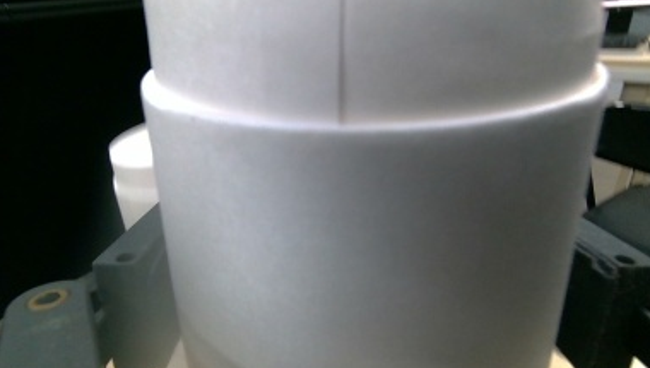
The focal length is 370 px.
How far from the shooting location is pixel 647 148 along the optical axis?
82.0cm

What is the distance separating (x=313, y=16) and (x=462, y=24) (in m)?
0.016

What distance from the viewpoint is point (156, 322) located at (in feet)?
0.232

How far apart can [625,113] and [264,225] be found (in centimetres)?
105.8

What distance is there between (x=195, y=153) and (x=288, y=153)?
0.014m

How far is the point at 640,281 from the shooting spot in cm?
6.7

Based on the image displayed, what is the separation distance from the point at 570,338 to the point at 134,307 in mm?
85

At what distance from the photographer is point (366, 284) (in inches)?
1.91

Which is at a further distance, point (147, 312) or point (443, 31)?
point (147, 312)

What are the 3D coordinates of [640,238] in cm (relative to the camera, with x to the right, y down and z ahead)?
(77.1, 13.4, 91.8)

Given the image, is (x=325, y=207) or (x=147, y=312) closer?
(x=325, y=207)

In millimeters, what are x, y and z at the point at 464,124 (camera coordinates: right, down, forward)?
(16, -7, 43)

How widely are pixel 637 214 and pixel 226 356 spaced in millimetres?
1242

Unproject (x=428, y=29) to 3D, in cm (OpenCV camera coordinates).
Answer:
(1.1, -1.6, 4.0)

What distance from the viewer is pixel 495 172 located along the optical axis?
0.045 meters

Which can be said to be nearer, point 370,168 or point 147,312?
point 370,168

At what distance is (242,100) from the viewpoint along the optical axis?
1.77 inches

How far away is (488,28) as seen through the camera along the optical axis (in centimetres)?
4.1

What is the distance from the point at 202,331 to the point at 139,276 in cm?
1.5

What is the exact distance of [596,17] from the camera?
0.156ft

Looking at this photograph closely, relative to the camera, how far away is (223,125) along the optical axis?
0.046 metres
